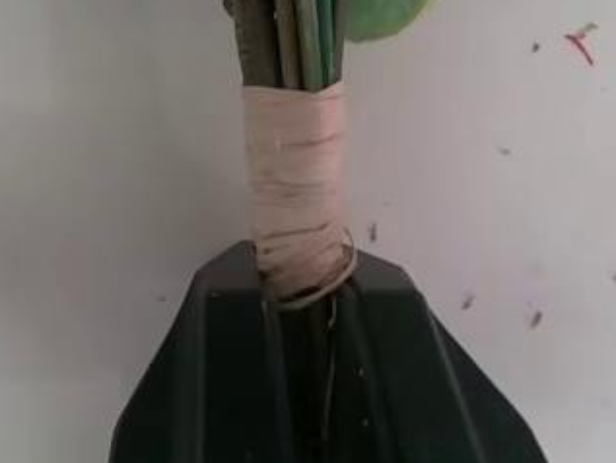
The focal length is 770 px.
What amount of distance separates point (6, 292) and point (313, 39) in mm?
52

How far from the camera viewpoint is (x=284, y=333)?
87mm

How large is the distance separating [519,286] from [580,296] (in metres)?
0.01

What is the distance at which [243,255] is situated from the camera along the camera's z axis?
0.300ft

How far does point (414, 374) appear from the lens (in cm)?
7.4

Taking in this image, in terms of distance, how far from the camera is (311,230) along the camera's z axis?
8.6 centimetres

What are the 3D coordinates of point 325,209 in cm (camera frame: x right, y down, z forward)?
(0.2, -0.2, 8.6)

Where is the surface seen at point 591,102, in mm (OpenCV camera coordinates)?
(48, -22, 138)

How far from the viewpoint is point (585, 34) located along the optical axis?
138 millimetres

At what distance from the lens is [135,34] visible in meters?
0.10

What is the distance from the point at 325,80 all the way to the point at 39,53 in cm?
4.1

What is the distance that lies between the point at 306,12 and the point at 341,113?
0.46 inches

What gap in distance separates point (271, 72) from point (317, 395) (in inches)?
1.44

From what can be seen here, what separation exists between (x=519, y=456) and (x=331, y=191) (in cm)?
3.3

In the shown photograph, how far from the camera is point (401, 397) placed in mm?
71

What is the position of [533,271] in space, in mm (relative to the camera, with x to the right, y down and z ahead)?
(37, 7, 133)

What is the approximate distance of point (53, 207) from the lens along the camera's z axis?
10.1 centimetres

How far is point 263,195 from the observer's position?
0.09 m
